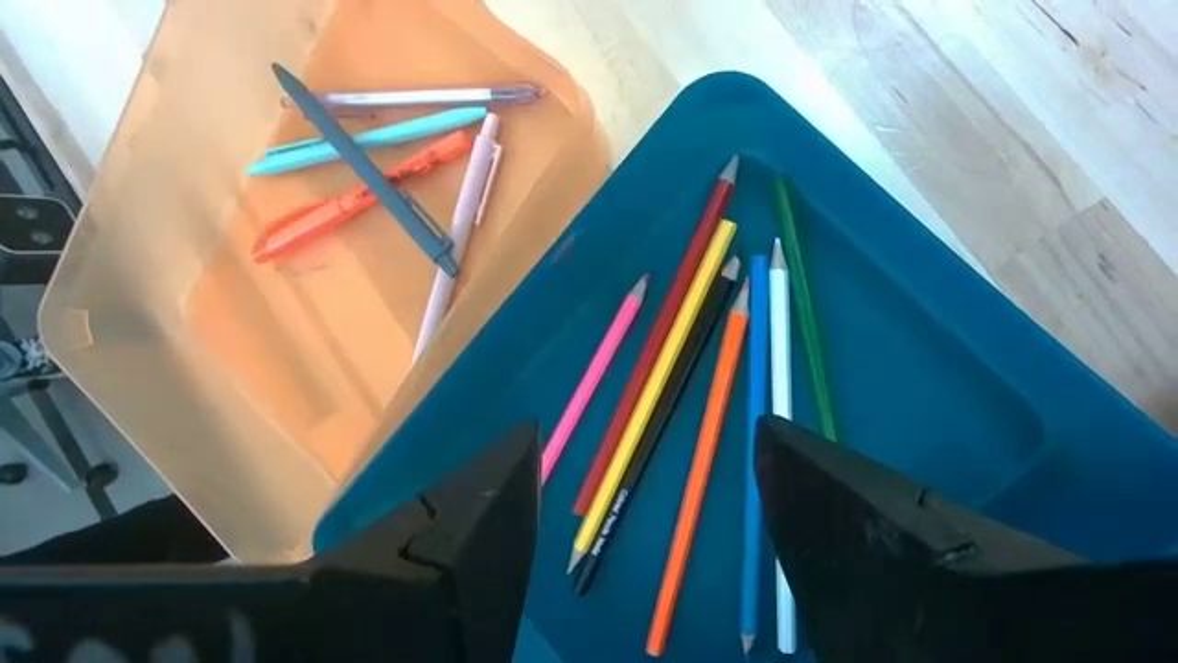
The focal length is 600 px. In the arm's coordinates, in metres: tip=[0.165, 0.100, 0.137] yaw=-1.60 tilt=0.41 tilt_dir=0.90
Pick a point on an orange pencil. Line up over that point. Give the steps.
Orange pencil: pixel (739, 315)
Where the gripper would land: (731, 342)
Error right in the image ≈ 0.003 m
Error up in the image ≈ 0.011 m
Image right, in the arm's axes = (cos(yaw), sin(yaw)) = (cos(-1.60), sin(-1.60)) = (-0.029, -1.000)
Image up, in the arm's axes = (-sin(yaw), cos(yaw)) = (1.000, -0.029)
Move = error right · image right + error up · image up = 0.003 · (-0.029, -1.000) + 0.011 · (1.000, -0.029) = (0.011, -0.003) m
Target = tip + move = (0.165, 0.100) + (0.011, -0.003) = (0.176, 0.097) m
Length of the move = √(0.011² + (-0.003)²) = 0.011 m
Lined up before the move (within 0.02 m)? 0.011 < 0.02, so yes
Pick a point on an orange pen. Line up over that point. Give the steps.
Orange pen: pixel (300, 227)
Where the gripper would land: (731, 342)
Error right in the image ≈ -0.226 m
Error up in the image ≈ 0.050 m
Image right, in the arm's axes = (cos(yaw), sin(yaw)) = (cos(-1.60), sin(-1.60)) = (-0.029, -1.000)
Image up, in the arm's axes = (-sin(yaw), cos(yaw)) = (1.000, -0.029)
Move = error right · image right + error up · image up = -0.226 · (-0.029, -1.000) + 0.050 · (1.000, -0.029) = (0.057, 0.225) m
Target = tip + move = (0.165, 0.100) + (0.057, 0.225) = (0.222, 0.325) m
Length of the move = √(0.057² + 0.225²) = 0.232 m
Lined up before the move (within 0.02 m)? 0.232 ≥ 0.02, so no
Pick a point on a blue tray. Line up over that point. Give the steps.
Blue tray: pixel (970, 404)
Where the gripper would land: (731, 342)
Error right in the image ≈ 0.090 m
Error up in the image ≈ -0.021 m
Image right, in the arm's axes = (cos(yaw), sin(yaw)) = (cos(-1.60), sin(-1.60)) = (-0.029, -1.000)
Image up, in the arm's axes = (-sin(yaw), cos(yaw)) = (1.000, -0.029)
Move = error right · image right + error up · image up = 0.090 · (-0.029, -1.000) + (-0.021) · (1.000, -0.029) = (-0.024, -0.089) m
Target = tip + move = (0.165, 0.100) + (-0.024, -0.089) = (0.141, 0.011) m
Length of the move = √((-0.024)² + (-0.089)²) = 0.092 m
Lined up before the move (within 0.02 m)? 0.092 ≥ 0.02, so no
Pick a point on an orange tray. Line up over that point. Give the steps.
Orange tray: pixel (234, 356)
Where the gripper would land: (731, 342)
Error right in the image ≈ -0.282 m
Error up in the image ≈ -0.021 m
Image right, in the arm's axes = (cos(yaw), sin(yaw)) = (cos(-1.60), sin(-1.60)) = (-0.029, -1.000)
Image up, in the arm's axes = (-sin(yaw), cos(yaw)) = (1.000, -0.029)
Move = error right · image right + error up · image up = -0.282 · (-0.029, -1.000) + (-0.021) · (1.000, -0.029) = (-0.013, 0.283) m
Target = tip + move = (0.165, 0.100) + (-0.013, 0.283) = (0.152, 0.383) m
Length of the move = √((-0.013)² + 0.283²) = 0.283 m
Lined up before the move (within 0.02 m)? 0.283 ≥ 0.02, so no
